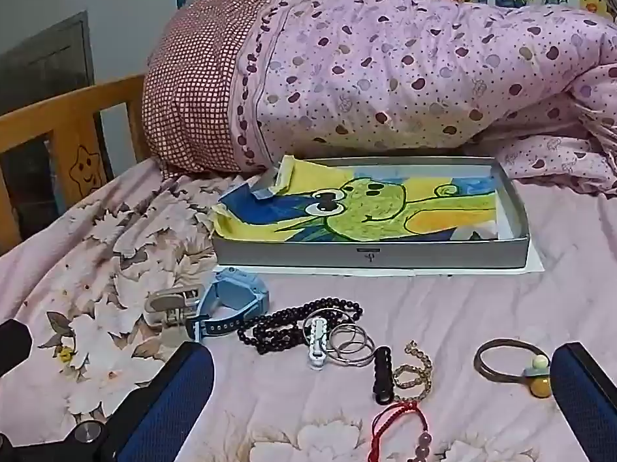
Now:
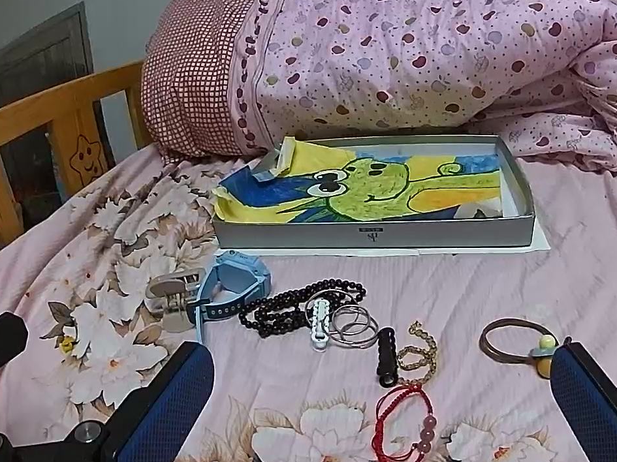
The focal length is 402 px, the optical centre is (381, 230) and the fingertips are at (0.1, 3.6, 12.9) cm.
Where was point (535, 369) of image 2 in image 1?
[528, 388]
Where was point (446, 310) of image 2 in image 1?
[441, 330]
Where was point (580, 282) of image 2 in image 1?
[572, 303]
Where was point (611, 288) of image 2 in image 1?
[603, 309]
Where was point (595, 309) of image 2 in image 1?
[586, 330]
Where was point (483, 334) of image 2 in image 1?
[477, 354]
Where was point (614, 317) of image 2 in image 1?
[605, 338]
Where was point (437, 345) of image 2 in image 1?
[432, 364]
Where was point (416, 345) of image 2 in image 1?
[411, 364]
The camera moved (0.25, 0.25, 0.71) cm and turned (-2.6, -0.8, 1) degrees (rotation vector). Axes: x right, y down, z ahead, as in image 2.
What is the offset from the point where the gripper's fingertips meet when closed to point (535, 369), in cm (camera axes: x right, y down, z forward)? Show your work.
Same point in image 1: (528, 388)
Lens distortion: too large to triangulate
Estimated depth ≈ 25.2 cm
Right of the camera ≈ 10.6 cm
Down from the camera ≈ 9.6 cm
From the fingertips = (right, down, depth) - fingertips = (10.6, 9.6, 25.2) - (0.1, 3.6, 12.9) = (10.5, 6.0, 12.3) cm
Between the fingers? no
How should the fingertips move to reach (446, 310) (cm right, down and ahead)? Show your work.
Same point in image 1: (441, 330)
Lens distortion: small
With the camera's turn undone = (441, 330) rotated by (2.6, 0.8, -1) degrees = (448, 310)
Parallax in x = 448 - 446 = 2 px, too small to triangulate
Estimated depth ≈ 32.1 cm
Right of the camera ≈ 5.3 cm
Down from the camera ≈ 6.5 cm
From the fingertips = (right, down, depth) - fingertips = (5.3, 6.5, 32.1) - (0.1, 3.6, 12.9) = (5.2, 2.9, 19.2) cm
Between the fingers? no
